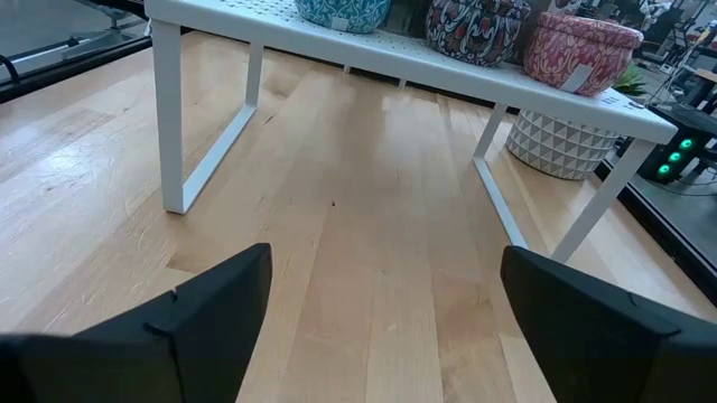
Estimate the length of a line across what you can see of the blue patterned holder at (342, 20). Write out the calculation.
Physical span: about 5.1 cm
Edges: (301, 16), (385, 16)
Span in pixels = 385 - 301 = 84 px
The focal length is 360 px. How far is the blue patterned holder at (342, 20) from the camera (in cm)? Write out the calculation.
Distance = focal length * physical span / span in pixels = 360 * 5.1 / 84 = 21.9 cm
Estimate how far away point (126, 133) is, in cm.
35.3
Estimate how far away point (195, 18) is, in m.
0.193
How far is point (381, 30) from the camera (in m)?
0.252
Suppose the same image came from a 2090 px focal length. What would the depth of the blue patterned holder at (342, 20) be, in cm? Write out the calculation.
Distance = focal length * physical span / span in pixels = 2090 * 5.1 / 84 = 126.9 cm
